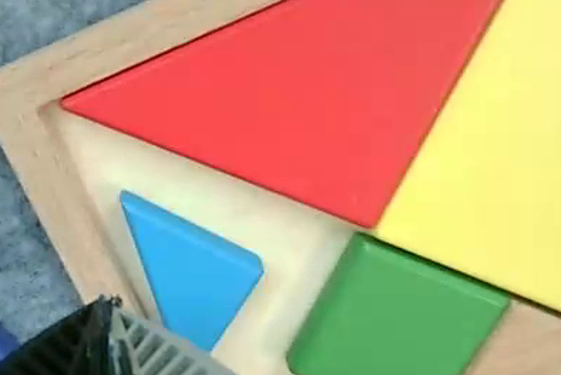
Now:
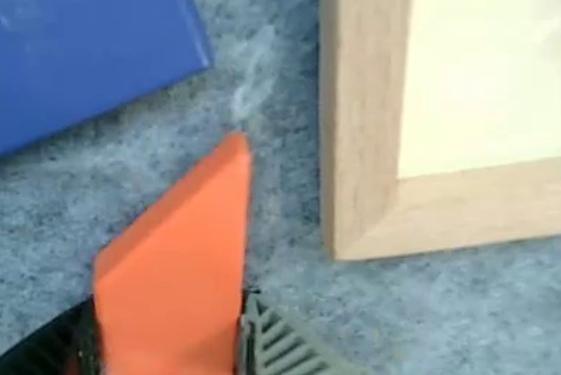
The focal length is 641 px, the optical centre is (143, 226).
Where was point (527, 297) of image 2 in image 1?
out of view
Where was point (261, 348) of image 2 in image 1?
on the gripper
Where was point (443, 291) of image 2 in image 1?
out of view
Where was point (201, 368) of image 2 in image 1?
out of view
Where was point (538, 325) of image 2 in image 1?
out of view
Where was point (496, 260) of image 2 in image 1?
out of view
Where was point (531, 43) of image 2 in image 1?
out of view
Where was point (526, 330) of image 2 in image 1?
out of view
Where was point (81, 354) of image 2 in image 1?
on the gripper
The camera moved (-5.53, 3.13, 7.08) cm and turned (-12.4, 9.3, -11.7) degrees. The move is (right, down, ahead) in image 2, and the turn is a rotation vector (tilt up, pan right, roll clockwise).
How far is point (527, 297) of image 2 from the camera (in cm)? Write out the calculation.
Match in image 1: out of view, so can't triangulate
Depth ~ 12.1 cm
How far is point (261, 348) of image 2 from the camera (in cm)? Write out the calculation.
Match in image 1: it moves with the camera, so can't triangulate
Depth ~ 10.6 cm
